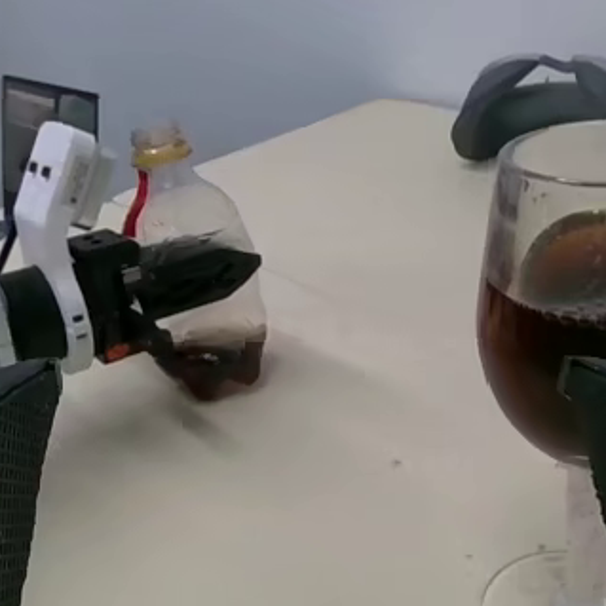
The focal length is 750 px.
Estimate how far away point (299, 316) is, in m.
0.50
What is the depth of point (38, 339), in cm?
37.3
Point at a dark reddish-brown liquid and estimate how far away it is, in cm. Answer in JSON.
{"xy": [209, 369], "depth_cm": 42.5}
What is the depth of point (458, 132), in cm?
68.9
